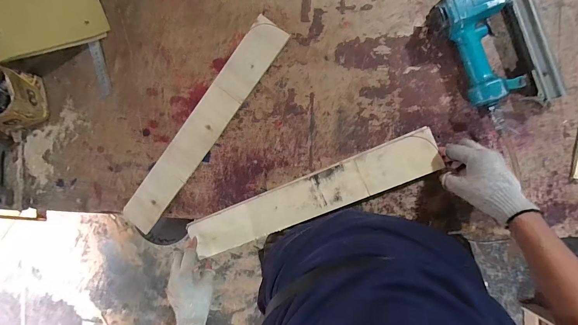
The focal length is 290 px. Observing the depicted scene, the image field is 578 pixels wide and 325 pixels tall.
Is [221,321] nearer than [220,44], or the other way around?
[220,44]

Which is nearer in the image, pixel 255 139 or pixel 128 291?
pixel 255 139

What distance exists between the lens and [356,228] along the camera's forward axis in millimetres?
450

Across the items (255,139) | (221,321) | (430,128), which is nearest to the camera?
(430,128)

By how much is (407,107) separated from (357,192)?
19.0 centimetres

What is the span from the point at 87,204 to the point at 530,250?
0.85m

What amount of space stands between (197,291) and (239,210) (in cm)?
17.2

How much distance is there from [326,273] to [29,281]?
6.559 ft

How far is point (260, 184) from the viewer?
2.002 feet

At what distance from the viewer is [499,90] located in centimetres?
48.5

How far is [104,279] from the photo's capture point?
1.50 m

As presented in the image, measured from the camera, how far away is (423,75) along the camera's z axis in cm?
54.8

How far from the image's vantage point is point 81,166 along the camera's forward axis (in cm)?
67.6

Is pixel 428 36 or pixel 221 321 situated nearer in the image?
pixel 428 36

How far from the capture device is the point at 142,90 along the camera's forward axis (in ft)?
2.08

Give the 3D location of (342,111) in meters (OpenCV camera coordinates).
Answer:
(0.108, -0.103, 0.576)

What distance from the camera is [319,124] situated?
1.918 ft

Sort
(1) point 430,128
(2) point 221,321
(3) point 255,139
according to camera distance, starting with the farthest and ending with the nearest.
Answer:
(2) point 221,321
(3) point 255,139
(1) point 430,128

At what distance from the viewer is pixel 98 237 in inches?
58.15

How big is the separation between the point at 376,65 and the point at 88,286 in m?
1.76

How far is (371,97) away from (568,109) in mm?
336

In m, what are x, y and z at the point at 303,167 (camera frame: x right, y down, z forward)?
(0.030, 0.011, 0.595)

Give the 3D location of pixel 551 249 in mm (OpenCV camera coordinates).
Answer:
(337, 112, 370)
